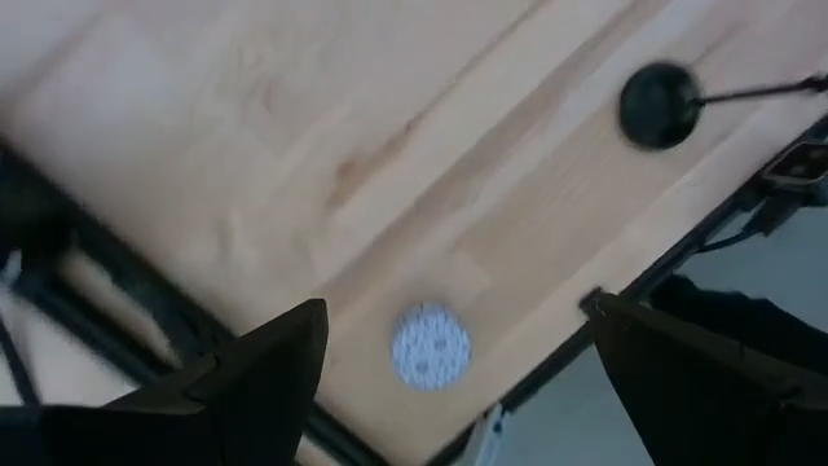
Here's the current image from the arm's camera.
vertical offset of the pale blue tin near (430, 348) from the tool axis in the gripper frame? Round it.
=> down by 5 in
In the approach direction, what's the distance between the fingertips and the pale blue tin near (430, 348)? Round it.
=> 7 in
